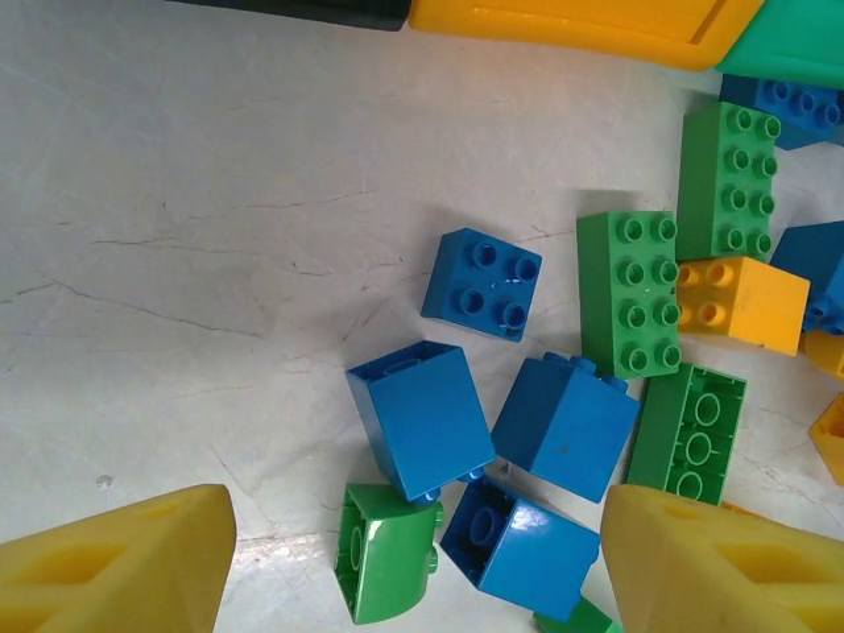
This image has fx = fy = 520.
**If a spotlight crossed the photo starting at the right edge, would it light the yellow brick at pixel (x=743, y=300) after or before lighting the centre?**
Before

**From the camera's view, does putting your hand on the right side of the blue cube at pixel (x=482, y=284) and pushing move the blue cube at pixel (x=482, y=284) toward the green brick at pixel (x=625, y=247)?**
No

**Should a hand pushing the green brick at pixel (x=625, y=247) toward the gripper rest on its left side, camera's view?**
No

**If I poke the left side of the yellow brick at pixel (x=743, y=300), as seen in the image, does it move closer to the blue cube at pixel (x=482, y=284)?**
No

